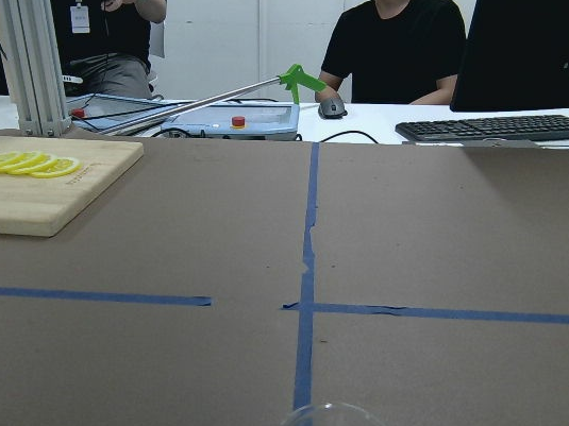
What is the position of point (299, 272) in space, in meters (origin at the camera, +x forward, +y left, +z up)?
(0.412, -0.012, -0.050)

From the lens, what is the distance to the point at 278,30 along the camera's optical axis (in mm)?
2468

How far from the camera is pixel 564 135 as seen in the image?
42.85 inches

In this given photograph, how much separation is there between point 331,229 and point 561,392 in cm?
23.5

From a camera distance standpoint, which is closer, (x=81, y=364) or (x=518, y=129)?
(x=81, y=364)

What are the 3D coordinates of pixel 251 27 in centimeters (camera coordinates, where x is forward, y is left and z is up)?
(246.7, 16.7, 94.5)

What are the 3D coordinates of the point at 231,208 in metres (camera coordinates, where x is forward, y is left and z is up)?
(0.520, 0.056, 0.005)

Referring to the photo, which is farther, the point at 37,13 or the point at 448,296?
the point at 37,13

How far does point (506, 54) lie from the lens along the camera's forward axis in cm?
72.9

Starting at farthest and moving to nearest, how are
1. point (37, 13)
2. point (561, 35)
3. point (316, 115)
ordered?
point (316, 115), point (561, 35), point (37, 13)

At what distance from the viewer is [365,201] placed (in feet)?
1.778

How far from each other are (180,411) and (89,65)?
1.573 metres

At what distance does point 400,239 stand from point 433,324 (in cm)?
12.5

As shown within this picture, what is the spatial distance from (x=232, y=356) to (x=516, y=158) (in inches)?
20.80

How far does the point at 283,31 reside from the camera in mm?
2469

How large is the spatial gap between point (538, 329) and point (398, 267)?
0.115 m

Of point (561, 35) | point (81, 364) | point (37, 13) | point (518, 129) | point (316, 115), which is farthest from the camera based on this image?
point (316, 115)

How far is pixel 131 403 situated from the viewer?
0.285 metres

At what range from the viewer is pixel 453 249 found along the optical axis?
17.74 inches

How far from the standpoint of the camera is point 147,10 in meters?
1.660

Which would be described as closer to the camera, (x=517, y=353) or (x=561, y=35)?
(x=517, y=353)

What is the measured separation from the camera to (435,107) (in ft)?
4.446

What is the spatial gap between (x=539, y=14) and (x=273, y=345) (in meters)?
0.657
